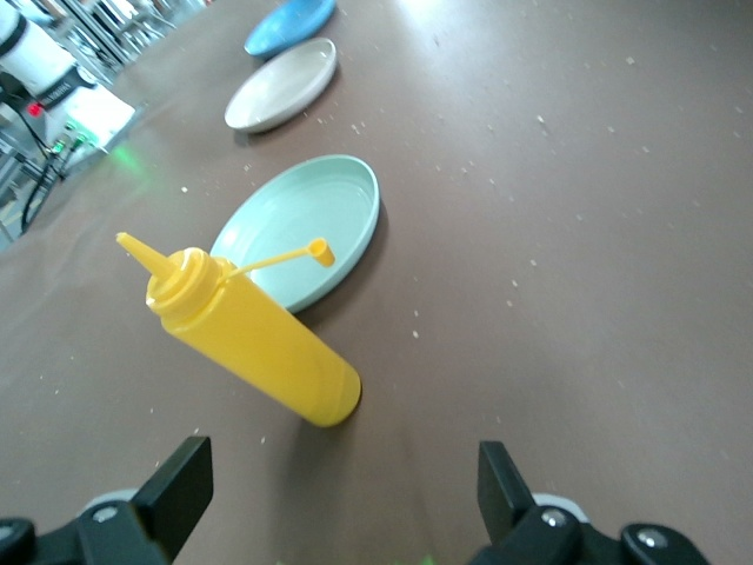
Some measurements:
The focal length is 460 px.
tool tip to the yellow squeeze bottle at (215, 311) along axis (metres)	0.064
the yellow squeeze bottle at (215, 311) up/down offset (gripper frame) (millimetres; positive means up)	40
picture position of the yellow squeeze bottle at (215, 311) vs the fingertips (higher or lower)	higher
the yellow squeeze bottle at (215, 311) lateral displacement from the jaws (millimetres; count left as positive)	69
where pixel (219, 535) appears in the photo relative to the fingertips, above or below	below
